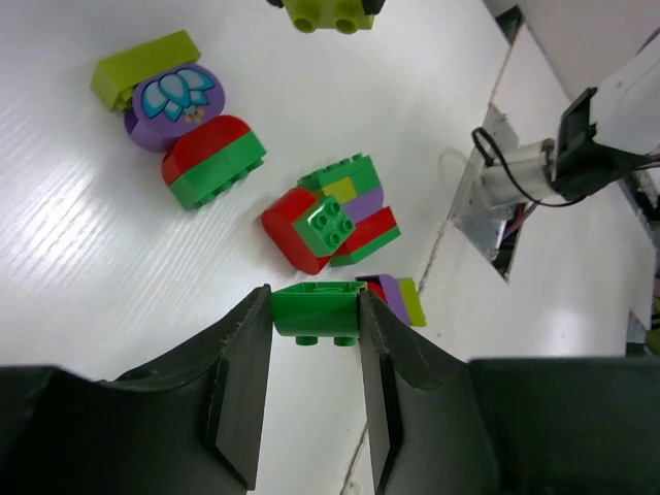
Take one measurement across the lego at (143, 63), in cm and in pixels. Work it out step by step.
Actual size ≈ 6.9 cm
Edge pixels: (98, 95), (186, 34)
Size in the image = √((186 − 98)² + (95 − 34)²) = 107 px
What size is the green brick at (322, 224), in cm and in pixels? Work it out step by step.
Actual size ≈ 3.4 cm
Edge pixels: (310, 207), (339, 246)
Size in the image = √((339 − 310)² + (246 − 207)²) = 49 px
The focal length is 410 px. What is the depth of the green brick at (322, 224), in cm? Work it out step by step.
Depth = focal length × actual size / size in the image = 410 × 3.4 / 49 = 28.4 cm
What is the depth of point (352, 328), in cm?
14.7
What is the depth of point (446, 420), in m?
0.046
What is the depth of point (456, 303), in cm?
44.1
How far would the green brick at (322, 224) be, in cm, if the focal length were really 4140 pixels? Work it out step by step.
Depth = focal length × actual size / size in the image = 4140 × 3.4 / 49 = 287.3 cm
